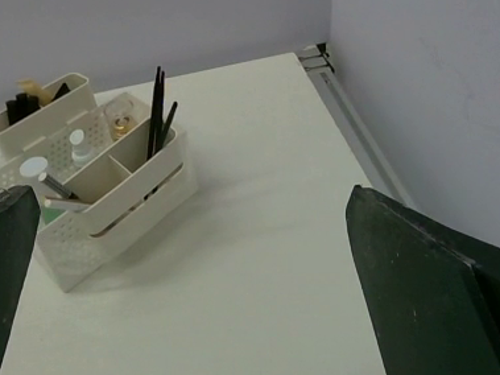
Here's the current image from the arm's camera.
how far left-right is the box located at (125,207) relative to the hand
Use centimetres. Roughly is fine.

Best guess: 6 centimetres left.

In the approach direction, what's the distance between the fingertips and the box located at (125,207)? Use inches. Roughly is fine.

7 inches ahead.

